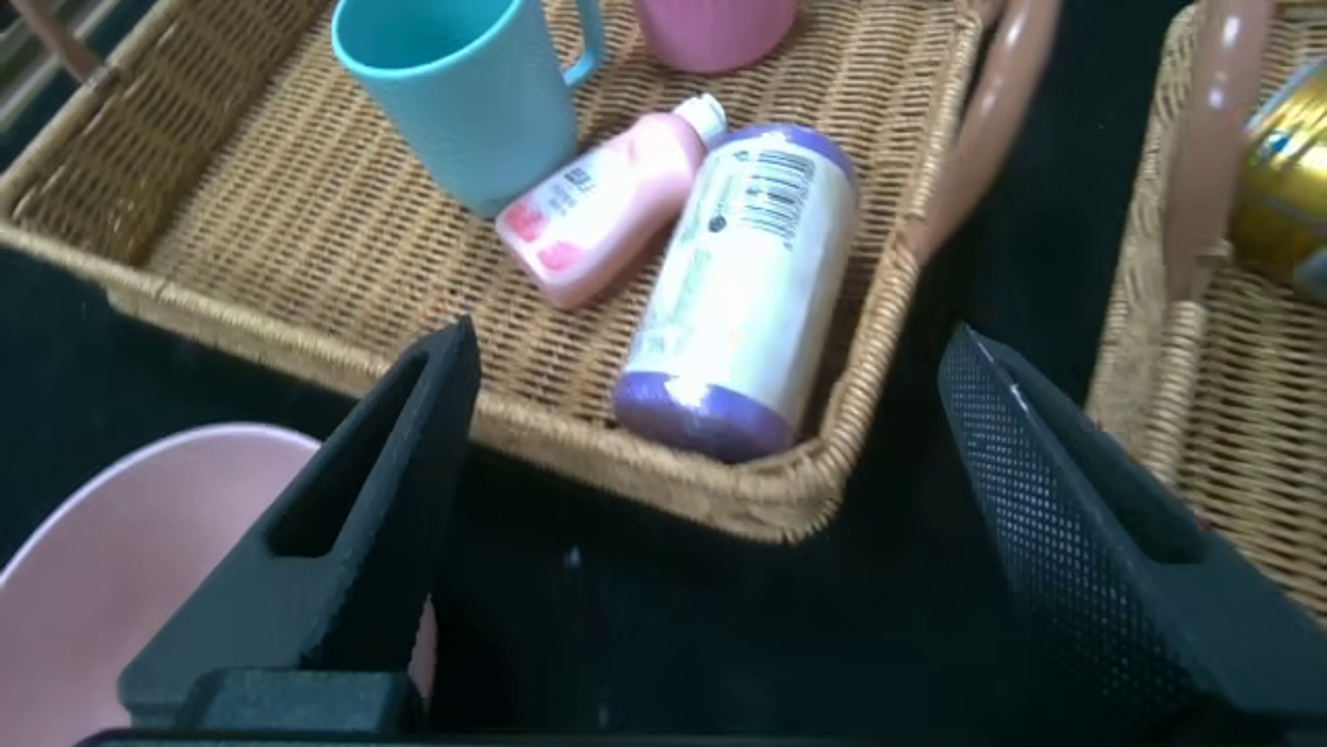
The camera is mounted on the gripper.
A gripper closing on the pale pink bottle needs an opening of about 46 millimeters.
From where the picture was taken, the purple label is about 222 millimeters away.
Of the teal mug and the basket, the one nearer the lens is the teal mug.
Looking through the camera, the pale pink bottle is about 278 millimeters away.
